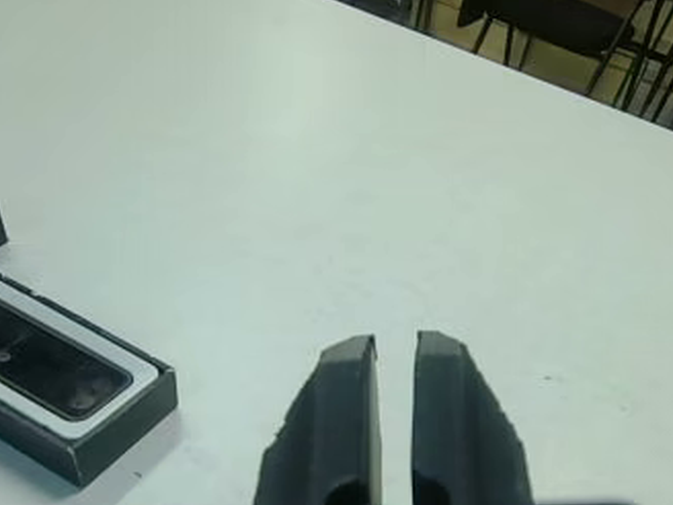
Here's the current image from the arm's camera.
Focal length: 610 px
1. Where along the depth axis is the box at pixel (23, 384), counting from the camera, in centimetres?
I'd estimate 21.6 cm.
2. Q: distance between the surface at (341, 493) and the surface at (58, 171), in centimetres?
About 34.4 cm apart.
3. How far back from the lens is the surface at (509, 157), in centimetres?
The camera is 47.8 cm from the surface at (509, 157).
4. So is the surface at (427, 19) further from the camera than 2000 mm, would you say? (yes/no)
yes
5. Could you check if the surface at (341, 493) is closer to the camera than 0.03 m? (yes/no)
no
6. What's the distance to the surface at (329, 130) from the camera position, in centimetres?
The surface at (329, 130) sits about 46.7 cm away.
